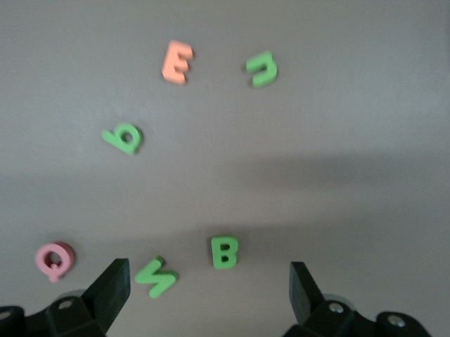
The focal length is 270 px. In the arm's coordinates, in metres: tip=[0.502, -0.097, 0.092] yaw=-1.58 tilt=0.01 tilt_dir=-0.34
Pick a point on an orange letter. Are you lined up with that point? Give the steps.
Orange letter: at (176, 66)
Where the gripper would land: (216, 227)
Error right in the image ≈ -0.032 m
Error up in the image ≈ 0.150 m
Image right, in the arm's axes = (cos(yaw), sin(yaw)) = (cos(-1.58), sin(-1.58)) = (-0.009, -1.000)
Image up, in the arm's axes = (-sin(yaw), cos(yaw)) = (1.000, -0.009)
Move = error right * image right + error up * image up = -0.032 * (-0.009, -1.000) + 0.150 * (1.000, -0.009) = (0.150, 0.031) m
Target = tip + move = (0.502, -0.097) + (0.150, 0.031) = (0.652, -0.066) m
Distance to move = sqrt(0.150^2 + 0.031^2) = 0.153 m
Lined up (within 0.02 m)? 0.153 >= 0.02, so no
